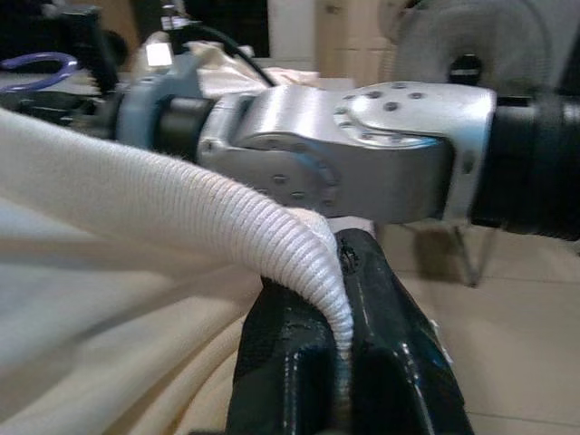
### Quick one: depth of the spot at pixel [326, 193]? Answer in a sentence.
It's roughly 17.0 centimetres from the lens.

### Range to the spot at pixel [217, 133]? Answer in a sentence.
That's 17.1 centimetres.

### I'm trying to tell which is farther from the camera, the spot at pixel [346, 346] or the spot at pixel [264, 132]. Answer in a sentence.
The spot at pixel [264, 132] sits farther back.

### Tell me how far into the scene the spot at pixel [194, 390] sits, measured from the camera. Tell me briefly.
About 9.1 centimetres.

### Which object, the spot at pixel [116, 104] or the spot at pixel [246, 233], has more distance to the camera? Tell me briefly.
Probably the spot at pixel [116, 104].

### How far is the spot at pixel [116, 104] located from the spot at pixel [346, 346]? Tell me briefly.
About 17.0 centimetres.

### how far apart the spot at pixel [217, 133] and the spot at pixel [246, 233]
Tell me briefly.
Somewhere around 11.7 centimetres.

